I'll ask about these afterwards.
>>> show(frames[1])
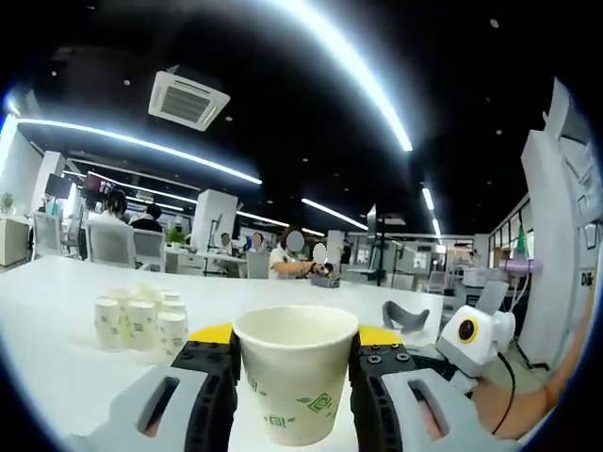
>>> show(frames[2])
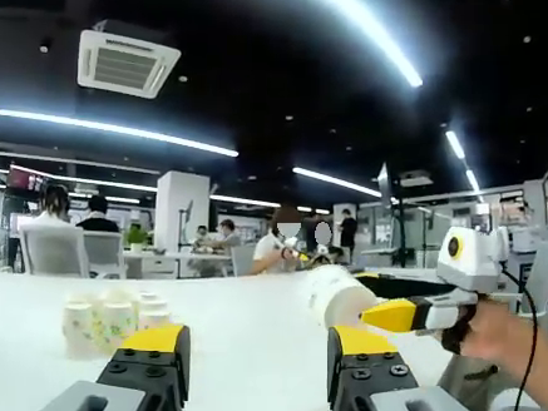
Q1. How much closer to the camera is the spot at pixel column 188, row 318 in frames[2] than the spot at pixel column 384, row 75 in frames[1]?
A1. 0.9 m.

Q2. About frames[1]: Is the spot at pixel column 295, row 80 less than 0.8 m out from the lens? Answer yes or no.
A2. No.

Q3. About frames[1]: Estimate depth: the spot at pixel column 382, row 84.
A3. ~1.6 m.

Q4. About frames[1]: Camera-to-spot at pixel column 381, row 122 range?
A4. ~2.2 m.

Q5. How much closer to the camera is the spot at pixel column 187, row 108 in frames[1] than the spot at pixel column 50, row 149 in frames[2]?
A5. 2.2 m.

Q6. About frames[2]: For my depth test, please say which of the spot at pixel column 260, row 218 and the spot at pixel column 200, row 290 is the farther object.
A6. The spot at pixel column 260, row 218.

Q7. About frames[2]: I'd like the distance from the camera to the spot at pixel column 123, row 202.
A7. ~5.3 m.

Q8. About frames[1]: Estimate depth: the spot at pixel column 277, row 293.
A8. ~1.0 m.

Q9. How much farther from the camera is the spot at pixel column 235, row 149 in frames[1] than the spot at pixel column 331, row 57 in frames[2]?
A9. 0.9 m.

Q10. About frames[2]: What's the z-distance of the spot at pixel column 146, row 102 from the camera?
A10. ~3.1 m.

